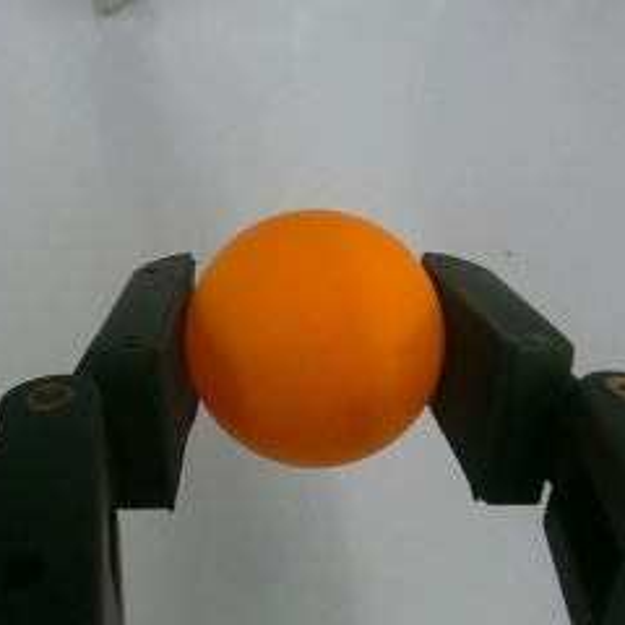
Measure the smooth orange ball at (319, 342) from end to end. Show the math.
Real size ≈ 4.2 cm
Edge pixels: (225, 248), (405, 429)
Apparent size = √((405 - 225)² + (429 - 248)²) = 255 px
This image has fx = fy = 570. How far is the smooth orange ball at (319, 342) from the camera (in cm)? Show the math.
Depth = focal length × real size / apparent size = 570 × 4.2 / 255 = 9.4 cm
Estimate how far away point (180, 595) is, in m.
0.223
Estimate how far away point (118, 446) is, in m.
0.080
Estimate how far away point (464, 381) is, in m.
0.088
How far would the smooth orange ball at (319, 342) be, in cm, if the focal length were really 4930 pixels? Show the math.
Depth = focal length × real size / apparent size = 4930 × 4.2 / 255 = 81.2 cm
